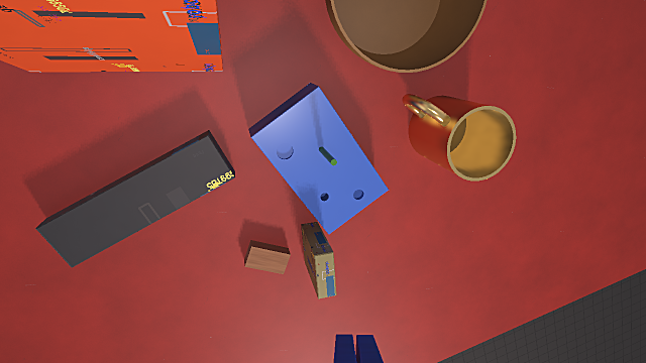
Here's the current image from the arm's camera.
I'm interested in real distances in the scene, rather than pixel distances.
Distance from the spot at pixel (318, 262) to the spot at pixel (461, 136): 21.0 centimetres
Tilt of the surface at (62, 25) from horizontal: 76 deg
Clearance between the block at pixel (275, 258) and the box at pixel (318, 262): 1.6 centimetres
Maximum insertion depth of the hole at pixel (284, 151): 0.3 centimetres
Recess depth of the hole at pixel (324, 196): 1.2 centimetres
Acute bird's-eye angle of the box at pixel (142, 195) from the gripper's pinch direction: 28 deg
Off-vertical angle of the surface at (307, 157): 90 deg
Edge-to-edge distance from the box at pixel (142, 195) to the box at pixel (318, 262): 9.1 centimetres
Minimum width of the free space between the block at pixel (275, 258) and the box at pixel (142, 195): 7.4 centimetres
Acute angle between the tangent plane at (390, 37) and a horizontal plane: 0 deg
